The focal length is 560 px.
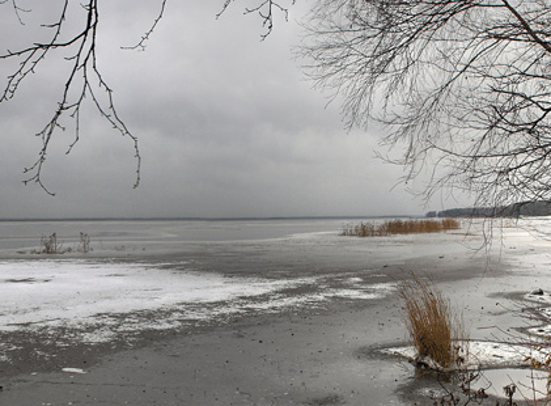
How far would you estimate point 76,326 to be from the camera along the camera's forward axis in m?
10.4

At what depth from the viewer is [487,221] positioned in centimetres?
561

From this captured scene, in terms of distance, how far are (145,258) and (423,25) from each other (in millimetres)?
22980

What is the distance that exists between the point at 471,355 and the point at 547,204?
369 centimetres

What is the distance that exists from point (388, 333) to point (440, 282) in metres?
7.20

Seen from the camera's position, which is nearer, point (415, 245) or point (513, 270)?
point (513, 270)

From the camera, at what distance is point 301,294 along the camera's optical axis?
14.5 metres

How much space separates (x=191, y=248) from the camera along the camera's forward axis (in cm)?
3489

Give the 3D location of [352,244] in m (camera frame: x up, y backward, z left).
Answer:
(-2.73, -36.07, -4.98)

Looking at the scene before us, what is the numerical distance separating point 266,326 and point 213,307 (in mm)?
2444

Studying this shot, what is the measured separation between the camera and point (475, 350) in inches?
332

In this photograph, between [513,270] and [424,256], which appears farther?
[424,256]

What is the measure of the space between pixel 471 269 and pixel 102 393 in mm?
16285

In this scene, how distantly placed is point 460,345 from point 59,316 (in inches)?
307

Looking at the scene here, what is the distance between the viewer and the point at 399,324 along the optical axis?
10.6 metres

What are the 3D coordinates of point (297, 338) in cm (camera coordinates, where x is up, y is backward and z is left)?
(-234, -949, -39)

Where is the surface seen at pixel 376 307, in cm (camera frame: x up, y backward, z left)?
(-236, -1250, -227)

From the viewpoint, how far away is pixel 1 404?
248 inches

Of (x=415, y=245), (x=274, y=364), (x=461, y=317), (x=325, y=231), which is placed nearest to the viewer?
(x=274, y=364)

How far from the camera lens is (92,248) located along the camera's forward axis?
34878 mm

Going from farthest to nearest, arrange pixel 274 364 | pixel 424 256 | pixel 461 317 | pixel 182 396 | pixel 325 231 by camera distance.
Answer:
pixel 325 231 > pixel 424 256 > pixel 461 317 > pixel 274 364 > pixel 182 396

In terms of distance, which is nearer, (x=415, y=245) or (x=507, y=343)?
(x=507, y=343)

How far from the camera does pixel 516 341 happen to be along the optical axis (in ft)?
29.4
